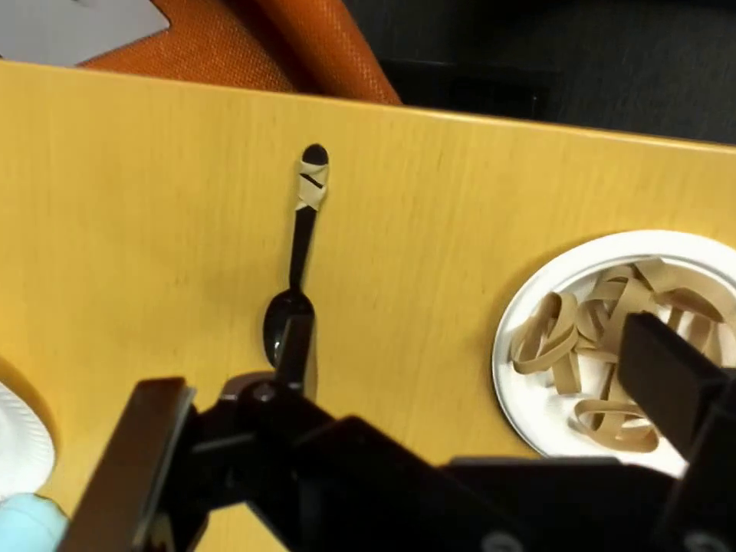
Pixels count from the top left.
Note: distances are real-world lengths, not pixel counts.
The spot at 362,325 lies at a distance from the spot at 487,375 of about 9.3 cm.
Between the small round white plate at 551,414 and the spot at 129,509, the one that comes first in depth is the spot at 129,509.
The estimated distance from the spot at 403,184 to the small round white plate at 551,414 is 18.7 cm.
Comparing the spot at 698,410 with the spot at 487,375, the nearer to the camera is the spot at 698,410.
